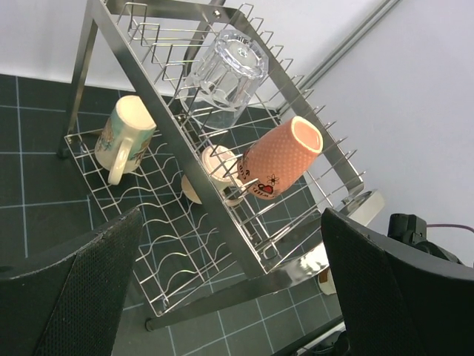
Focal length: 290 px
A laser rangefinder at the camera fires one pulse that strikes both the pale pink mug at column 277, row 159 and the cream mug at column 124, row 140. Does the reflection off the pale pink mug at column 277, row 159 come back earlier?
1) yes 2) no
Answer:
1) yes
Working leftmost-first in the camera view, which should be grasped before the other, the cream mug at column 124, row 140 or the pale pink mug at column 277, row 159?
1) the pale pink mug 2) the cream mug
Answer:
2) the cream mug
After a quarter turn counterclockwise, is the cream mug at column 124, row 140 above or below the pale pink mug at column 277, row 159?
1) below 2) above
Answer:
1) below
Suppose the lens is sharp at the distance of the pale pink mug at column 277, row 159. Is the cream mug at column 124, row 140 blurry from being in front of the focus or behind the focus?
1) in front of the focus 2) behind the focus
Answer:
2) behind the focus
